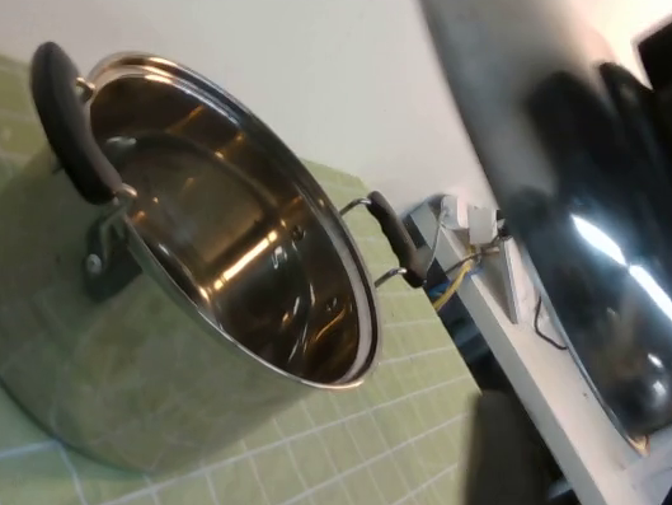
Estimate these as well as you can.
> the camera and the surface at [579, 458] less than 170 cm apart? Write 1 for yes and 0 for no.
1
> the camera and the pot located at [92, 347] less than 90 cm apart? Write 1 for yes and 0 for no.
1
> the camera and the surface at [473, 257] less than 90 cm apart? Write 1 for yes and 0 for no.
0
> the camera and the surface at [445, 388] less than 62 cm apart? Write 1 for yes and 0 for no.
0
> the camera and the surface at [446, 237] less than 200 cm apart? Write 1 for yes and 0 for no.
1
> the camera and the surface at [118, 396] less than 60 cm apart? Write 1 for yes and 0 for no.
1
